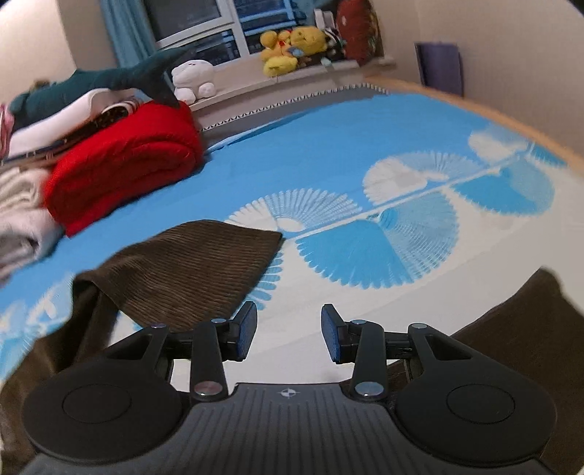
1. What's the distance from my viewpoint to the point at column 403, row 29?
Looks like 36.9in.
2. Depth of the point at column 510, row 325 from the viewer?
About 8.9in from the camera.
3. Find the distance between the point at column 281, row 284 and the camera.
About 15.0in from the camera.
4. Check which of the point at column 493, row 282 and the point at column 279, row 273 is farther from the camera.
The point at column 279, row 273, by depth.
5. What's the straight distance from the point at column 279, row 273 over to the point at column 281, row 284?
Close to 0.8in.
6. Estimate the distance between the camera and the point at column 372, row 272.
Somewhere near 14.0in.
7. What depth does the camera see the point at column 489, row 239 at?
Approximately 13.1in.
